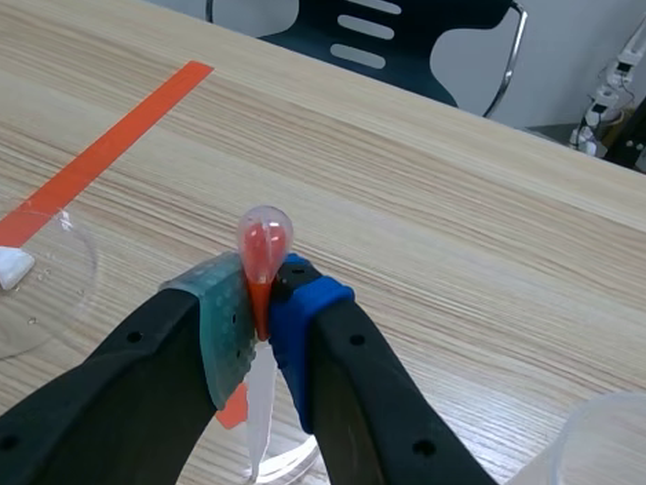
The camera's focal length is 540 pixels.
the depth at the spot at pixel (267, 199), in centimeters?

32.3

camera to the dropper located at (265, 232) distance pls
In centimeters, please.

9.3

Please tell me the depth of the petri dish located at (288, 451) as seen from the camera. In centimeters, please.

22.1

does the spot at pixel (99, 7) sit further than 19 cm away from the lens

Yep.

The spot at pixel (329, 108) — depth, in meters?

0.399

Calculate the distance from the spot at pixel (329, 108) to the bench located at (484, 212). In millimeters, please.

136

